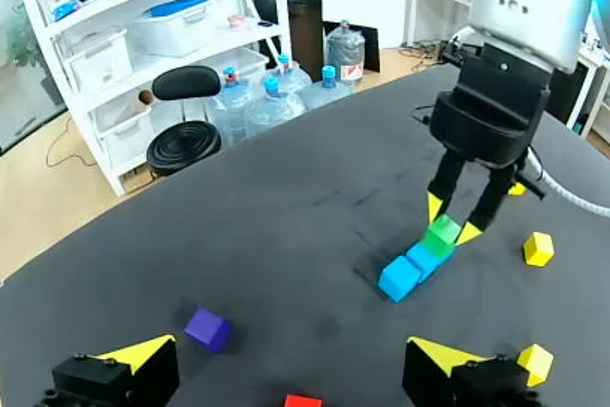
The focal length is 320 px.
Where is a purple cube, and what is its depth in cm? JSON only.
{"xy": [208, 329], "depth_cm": 27.8}
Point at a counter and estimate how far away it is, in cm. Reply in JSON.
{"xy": [247, 237], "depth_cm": 37.7}
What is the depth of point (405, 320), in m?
0.297
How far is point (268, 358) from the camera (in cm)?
28.5
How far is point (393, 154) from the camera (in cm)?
45.4
